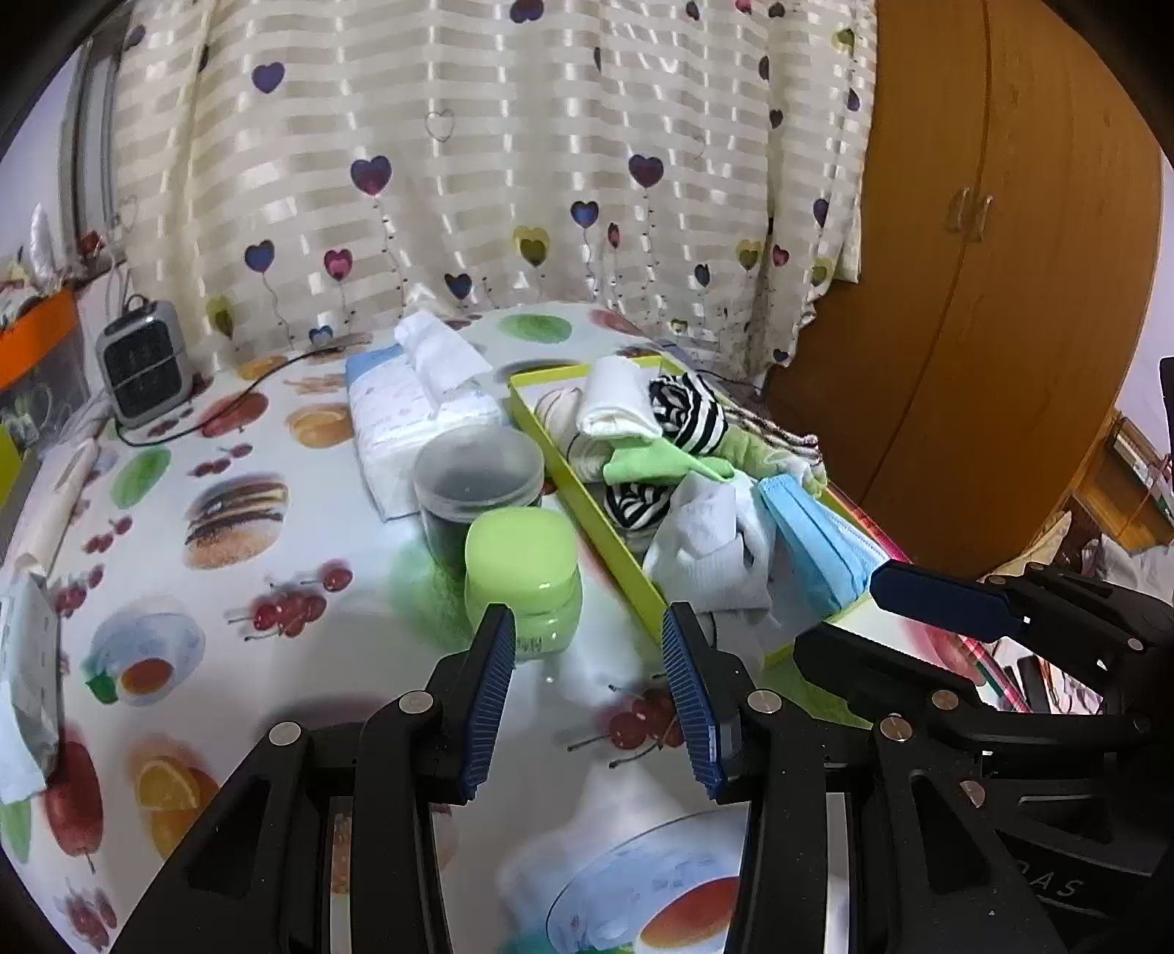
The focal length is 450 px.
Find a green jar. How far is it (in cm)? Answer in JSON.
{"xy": [519, 551], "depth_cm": 18.5}
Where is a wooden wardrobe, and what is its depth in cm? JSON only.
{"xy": [955, 382], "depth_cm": 65.4}
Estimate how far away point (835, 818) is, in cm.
14.9
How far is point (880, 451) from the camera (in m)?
0.87
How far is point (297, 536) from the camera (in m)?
0.25
